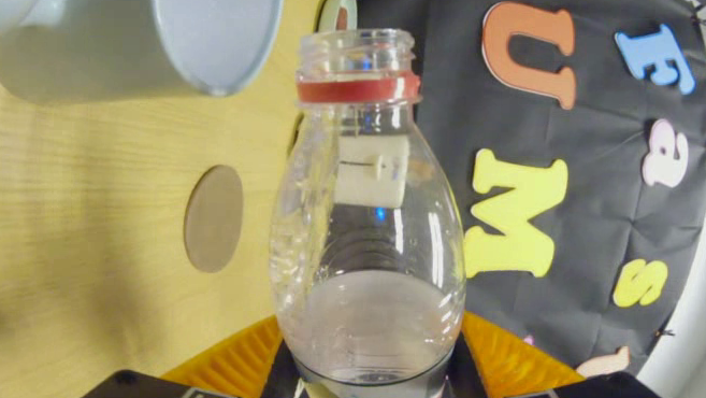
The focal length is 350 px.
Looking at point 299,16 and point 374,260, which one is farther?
point 299,16

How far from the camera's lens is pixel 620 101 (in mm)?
805

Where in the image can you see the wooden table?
(30, 294)

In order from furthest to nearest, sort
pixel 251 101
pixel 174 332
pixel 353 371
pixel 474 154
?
pixel 474 154
pixel 251 101
pixel 174 332
pixel 353 371

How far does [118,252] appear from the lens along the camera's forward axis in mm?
206

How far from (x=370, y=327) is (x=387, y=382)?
0.084 feet

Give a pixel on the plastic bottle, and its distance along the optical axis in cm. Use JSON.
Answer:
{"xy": [369, 251], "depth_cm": 9.0}

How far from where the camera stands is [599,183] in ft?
2.722

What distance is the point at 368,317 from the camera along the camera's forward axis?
0.093 m

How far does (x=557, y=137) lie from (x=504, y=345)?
2.915 feet

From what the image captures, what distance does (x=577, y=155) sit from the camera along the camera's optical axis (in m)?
0.816

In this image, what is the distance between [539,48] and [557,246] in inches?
24.69

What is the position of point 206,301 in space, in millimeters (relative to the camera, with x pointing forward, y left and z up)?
(326, 150, -121)

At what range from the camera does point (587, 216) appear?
83.9 cm

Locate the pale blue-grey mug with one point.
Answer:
(148, 3)

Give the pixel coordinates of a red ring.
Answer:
[358,89]

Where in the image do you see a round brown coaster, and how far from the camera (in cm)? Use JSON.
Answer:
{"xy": [214, 218], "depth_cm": 33.1}

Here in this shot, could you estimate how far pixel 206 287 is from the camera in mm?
325

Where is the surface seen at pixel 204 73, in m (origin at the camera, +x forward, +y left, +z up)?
(0.081, 0.040, 0.037)

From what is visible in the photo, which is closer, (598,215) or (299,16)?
(299,16)

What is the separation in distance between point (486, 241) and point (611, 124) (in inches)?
22.28

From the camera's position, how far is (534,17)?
768 millimetres
